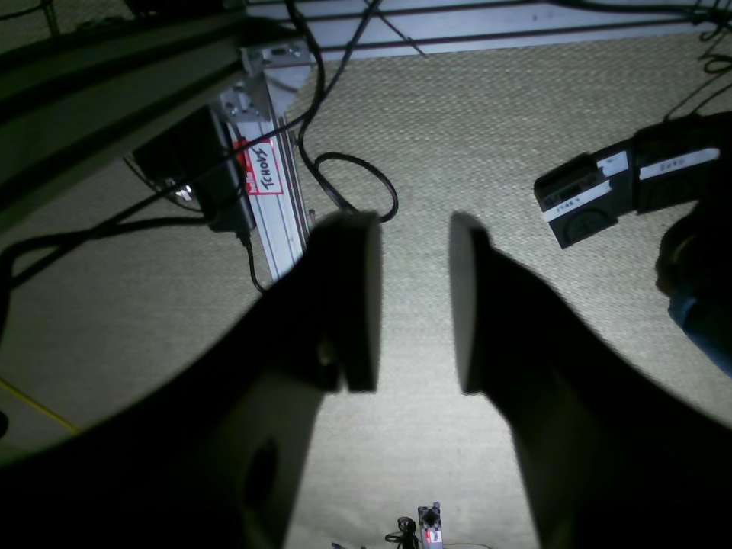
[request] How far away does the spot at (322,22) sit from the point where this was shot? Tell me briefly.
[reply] The spot at (322,22) sits 46.2 cm from the camera.
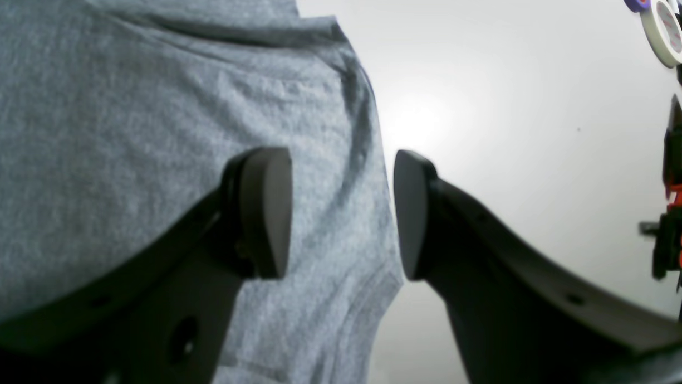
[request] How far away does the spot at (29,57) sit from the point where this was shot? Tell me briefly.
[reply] The spot at (29,57) sits 16.4 cm from the camera.
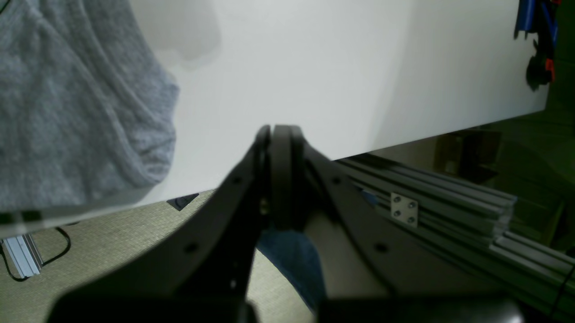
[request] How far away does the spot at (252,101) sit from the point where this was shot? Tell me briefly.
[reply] The spot at (252,101) sits 18.8 cm from the camera.
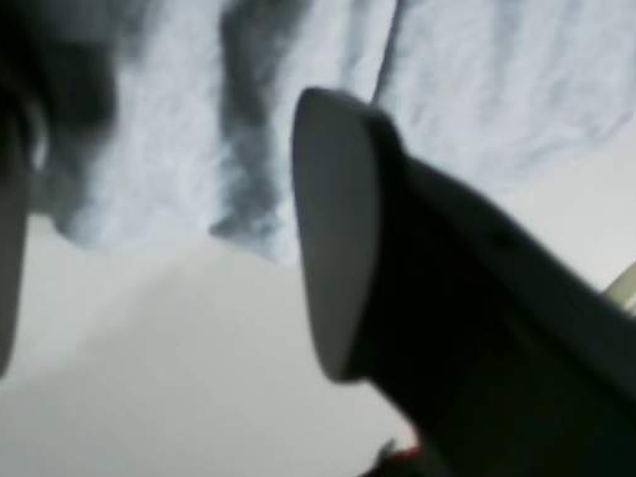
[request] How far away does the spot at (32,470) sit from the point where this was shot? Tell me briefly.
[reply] The spot at (32,470) sits 19.5 cm from the camera.
